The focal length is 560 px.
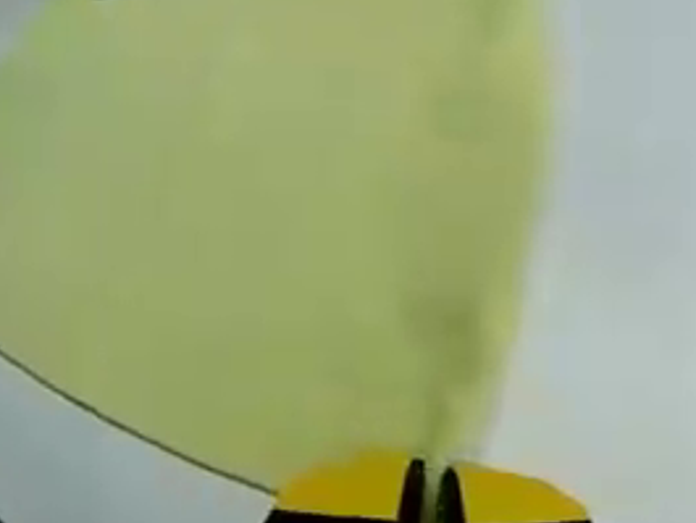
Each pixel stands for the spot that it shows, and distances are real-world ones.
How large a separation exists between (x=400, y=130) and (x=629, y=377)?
10.3 centimetres

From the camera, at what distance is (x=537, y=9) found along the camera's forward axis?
0.185 m

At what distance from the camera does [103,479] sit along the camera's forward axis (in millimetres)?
147

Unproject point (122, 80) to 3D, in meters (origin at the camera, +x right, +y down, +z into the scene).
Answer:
(-0.112, -0.084, 0.243)

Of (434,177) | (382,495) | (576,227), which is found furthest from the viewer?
(434,177)

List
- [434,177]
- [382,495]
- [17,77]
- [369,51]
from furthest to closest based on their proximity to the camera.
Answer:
[17,77] → [369,51] → [434,177] → [382,495]

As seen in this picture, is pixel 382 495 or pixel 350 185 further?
pixel 350 185

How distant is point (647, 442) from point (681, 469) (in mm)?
11

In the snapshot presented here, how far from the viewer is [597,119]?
155 millimetres

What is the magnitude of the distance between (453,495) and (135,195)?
15.8 cm

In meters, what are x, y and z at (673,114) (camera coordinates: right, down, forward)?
(0.101, -0.045, 0.147)

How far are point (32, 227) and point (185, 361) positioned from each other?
0.112 m

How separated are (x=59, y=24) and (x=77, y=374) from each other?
0.258m

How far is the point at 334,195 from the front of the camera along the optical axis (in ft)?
0.556

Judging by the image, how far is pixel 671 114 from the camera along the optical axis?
0.147 metres

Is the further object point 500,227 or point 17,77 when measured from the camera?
point 17,77

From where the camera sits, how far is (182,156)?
201mm

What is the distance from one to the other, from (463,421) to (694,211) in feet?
0.280

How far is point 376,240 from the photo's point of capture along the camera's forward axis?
6.20 inches

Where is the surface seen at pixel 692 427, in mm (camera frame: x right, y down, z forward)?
(78, 41, 107)

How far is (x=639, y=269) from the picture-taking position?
129 mm

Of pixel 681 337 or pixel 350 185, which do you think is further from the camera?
pixel 350 185

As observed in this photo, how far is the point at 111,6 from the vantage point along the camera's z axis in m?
0.292
